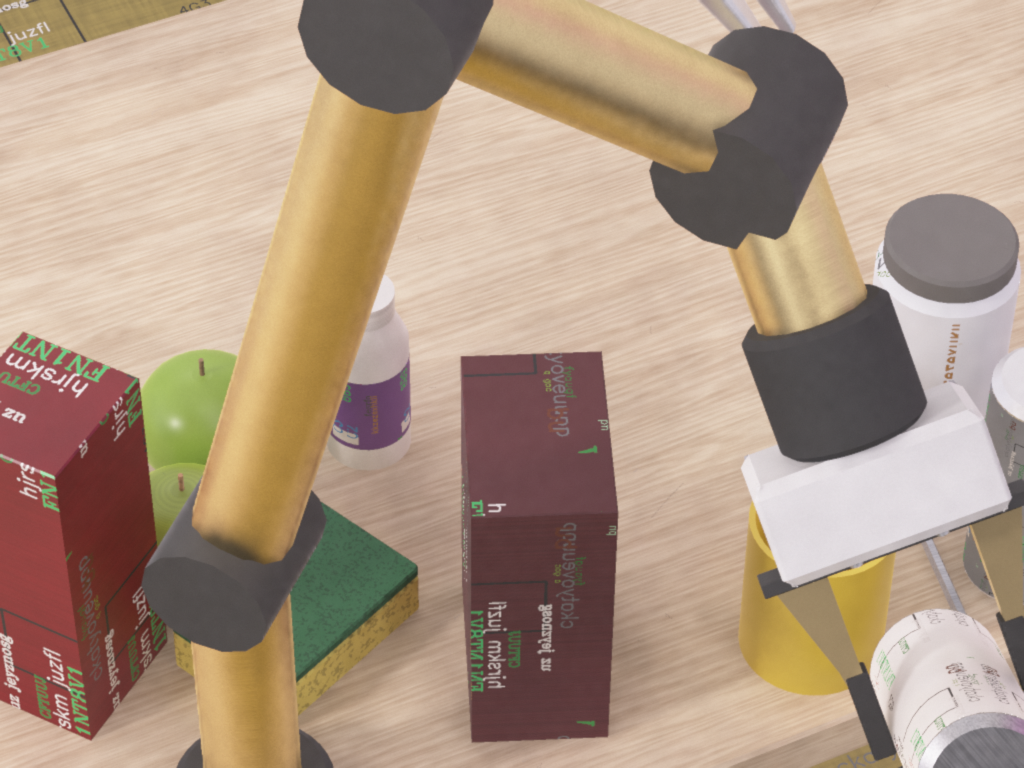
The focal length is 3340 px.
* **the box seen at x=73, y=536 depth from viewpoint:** 1.45 meters
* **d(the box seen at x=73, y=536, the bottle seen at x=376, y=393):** 0.22 meters
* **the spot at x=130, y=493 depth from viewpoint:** 1.49 meters
